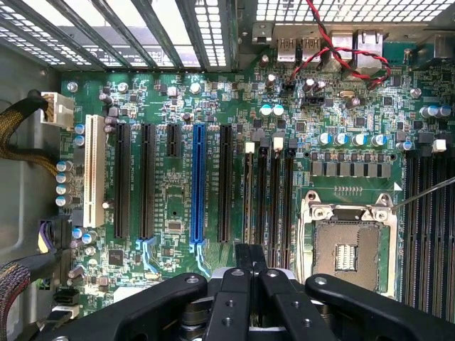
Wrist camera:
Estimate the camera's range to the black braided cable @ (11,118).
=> 0.159 metres
